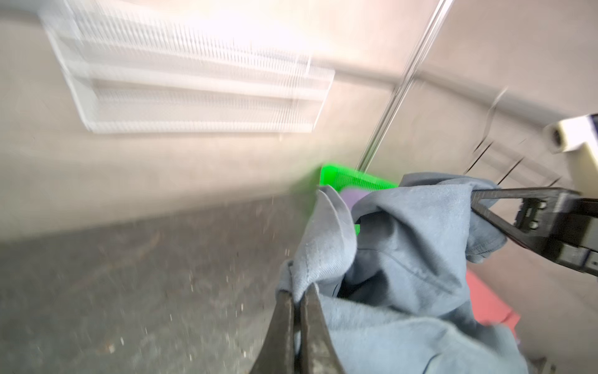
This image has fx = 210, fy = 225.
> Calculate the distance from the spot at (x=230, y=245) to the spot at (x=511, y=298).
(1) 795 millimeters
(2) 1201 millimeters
1
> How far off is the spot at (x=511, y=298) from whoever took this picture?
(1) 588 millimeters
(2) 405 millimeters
1
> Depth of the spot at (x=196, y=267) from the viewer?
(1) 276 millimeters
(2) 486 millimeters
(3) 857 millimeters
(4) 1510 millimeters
2
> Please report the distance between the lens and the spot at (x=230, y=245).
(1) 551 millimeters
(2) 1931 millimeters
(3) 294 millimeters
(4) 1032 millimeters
1
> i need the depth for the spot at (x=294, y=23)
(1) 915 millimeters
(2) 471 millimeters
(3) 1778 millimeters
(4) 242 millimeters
2
